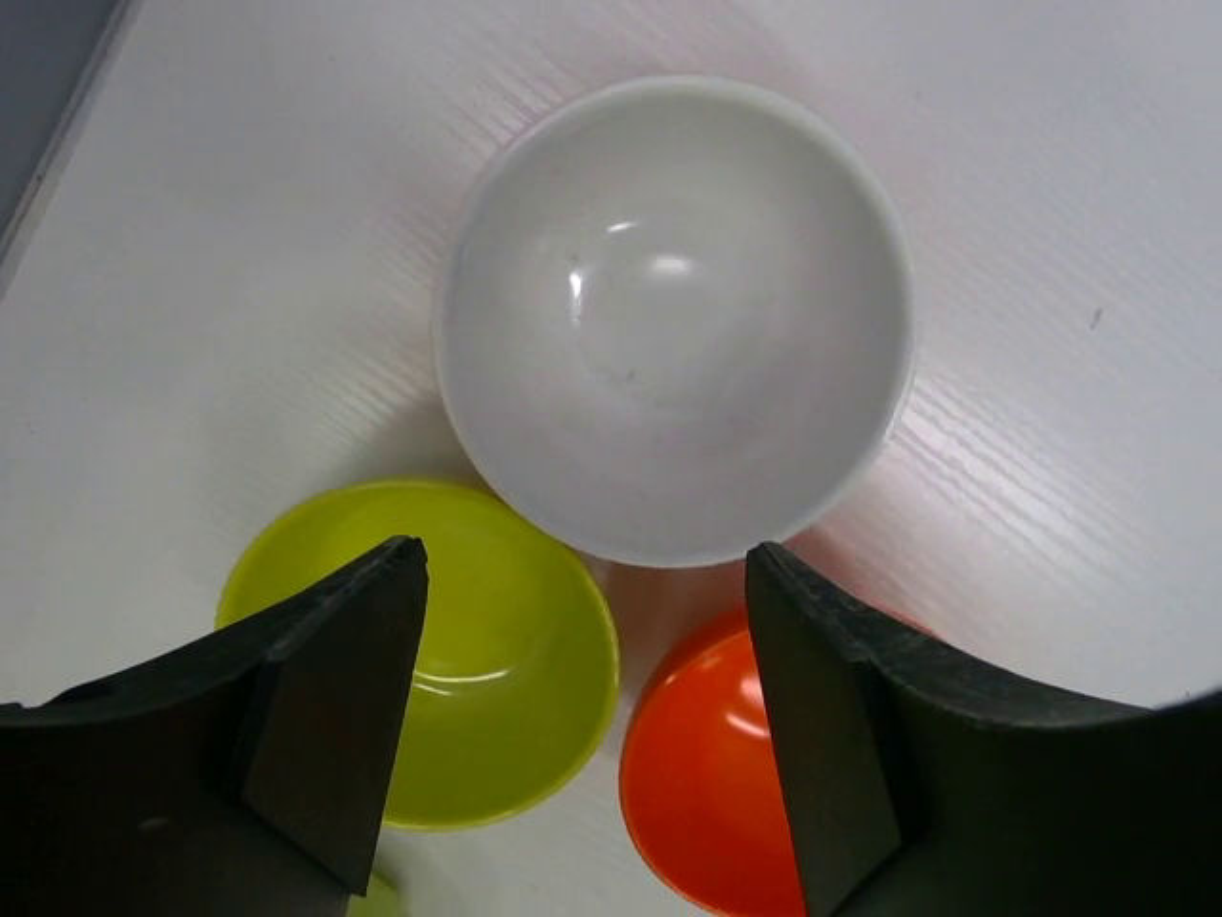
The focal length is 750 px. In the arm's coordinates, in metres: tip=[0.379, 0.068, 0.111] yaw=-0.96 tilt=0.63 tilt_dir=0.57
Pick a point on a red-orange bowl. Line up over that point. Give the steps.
Red-orange bowl: at (716, 784)
Going straight down, the gripper lands at: (589, 467)
Gap right in the picture ≈ 0.042 m
Gap up in the picture ≈ -0.115 m
Picture right, in the arm's axes = (cos(yaw), sin(yaw)) = (cos(-0.96), sin(-0.96)) = (0.574, -0.819)
Picture up, in the arm's axes = (-sin(yaw), cos(yaw)) = (0.819, 0.574)
Move = gap right × picture right + gap up × picture up = 0.042 × (0.574, -0.819) + (-0.115) × (0.819, 0.574) = (-0.070, -0.100) m
Target = tip + move = (0.379, 0.068) + (-0.070, -0.100) = (0.309, -0.032) m
Distance to move = √((-0.070)² + (-0.100)²) = 0.122 m
Already lined up (within 0.02 m)? 0.122 ≥ 0.02, so no
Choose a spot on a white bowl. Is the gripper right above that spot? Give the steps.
White bowl: at (673, 316)
Going straight down, the gripper lands at: (589, 467)
Gap right in the picture ≈ 0.025 m
Gap up in the picture ≈ 0.041 m
Picture right, in the arm's axes = (cos(yaw), sin(yaw)) = (cos(-0.96), sin(-0.96)) = (0.574, -0.819)
Picture up, in the arm's axes = (-sin(yaw), cos(yaw)) = (0.819, 0.574)
Move = gap right × picture right + gap up × picture up = 0.025 × (0.574, -0.819) + 0.041 × (0.819, 0.574) = (0.048, 0.003) m
Target = tip + move = (0.379, 0.068) + (0.048, 0.003) = (0.427, 0.071) m
Distance to move = √(0.048² + 0.003²) = 0.048 m
Lined up (within 0.02 m)? 0.048 ≥ 0.02, so no
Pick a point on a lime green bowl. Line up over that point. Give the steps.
Lime green bowl: at (461, 652)
Going straight down, the gripper lands at: (589, 467)
Gap right in the picture ≈ -0.045 m
Gap up in the picture ≈ -0.072 m
Picture right, in the arm's axes = (cos(yaw), sin(yaw)) = (cos(-0.96), sin(-0.96)) = (0.574, -0.819)
Picture up, in the arm's axes = (-sin(yaw), cos(yaw)) = (0.819, 0.574)
Move = gap right × picture right + gap up × picture up = -0.045 × (0.574, -0.819) + (-0.072) × (0.819, 0.574) = (-0.085, -0.004) m
Target = tip + move = (0.379, 0.068) + (-0.085, -0.004) = (0.294, 0.064) m
Distance to move = √((-0.085)² + (-0.004)²) = 0.085 m
Already lined up (within 0.02 m)? 0.085 ≥ 0.02, so no
